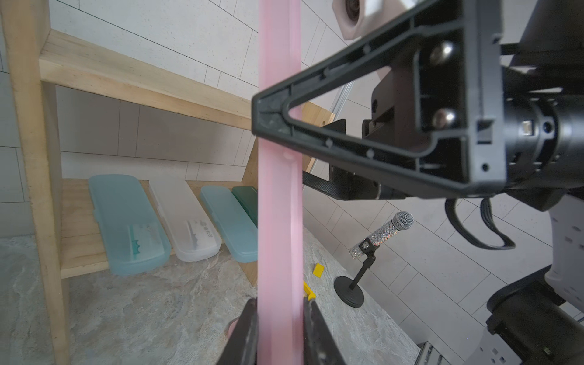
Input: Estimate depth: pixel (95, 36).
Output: Depth: 37.6 cm.
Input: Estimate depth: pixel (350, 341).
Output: Depth: 55.9 cm.
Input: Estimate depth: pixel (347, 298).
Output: Depth: 67.3 cm.
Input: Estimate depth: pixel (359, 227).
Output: Depth: 83.4 cm.
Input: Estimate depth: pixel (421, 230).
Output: Depth: 69.1 cm.
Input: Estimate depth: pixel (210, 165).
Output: Depth: 66.9 cm.
